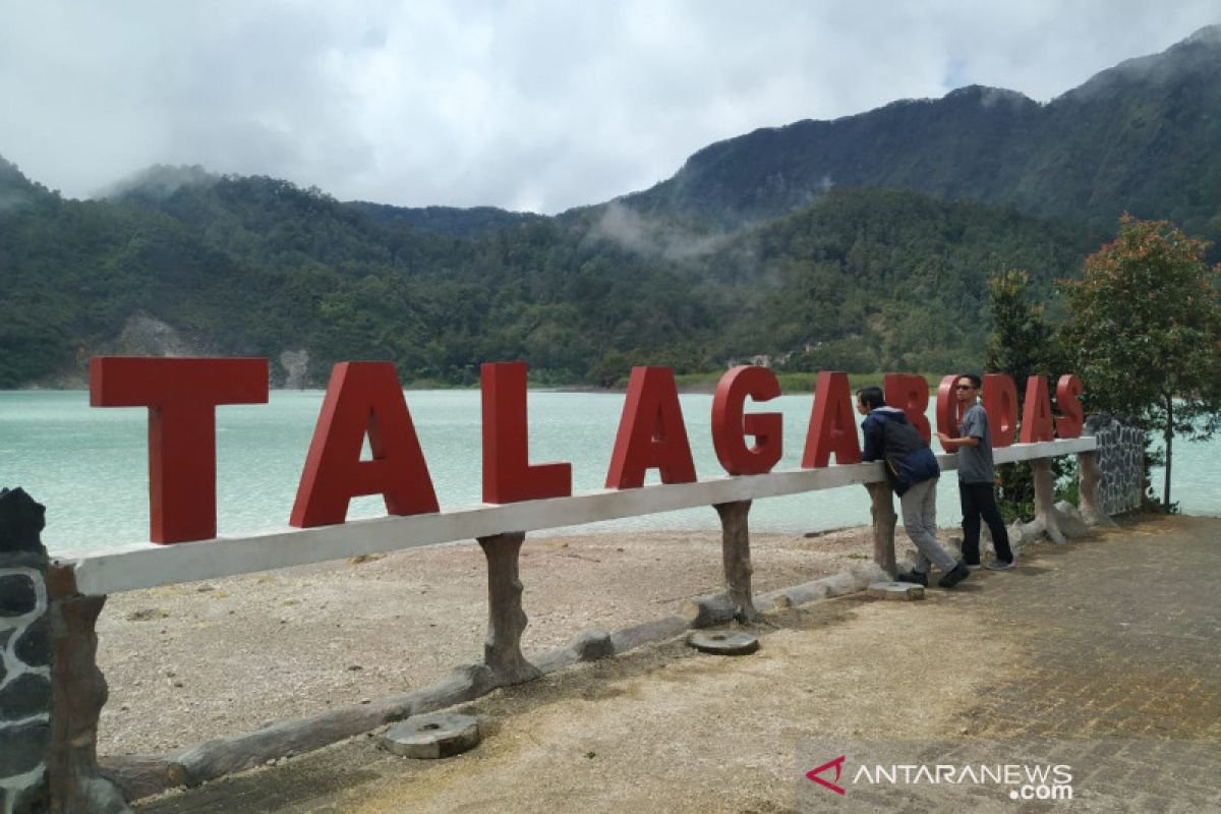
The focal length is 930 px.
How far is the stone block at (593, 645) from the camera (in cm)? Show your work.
Edge pixels: (572, 646), (614, 646)
Actual span ≈ 28.8 cm
Apparent span = 614 − 572 = 42 px
Depth = focal length × actual span / apparent span = 930 × 28.8 / 42 = 637.7 cm
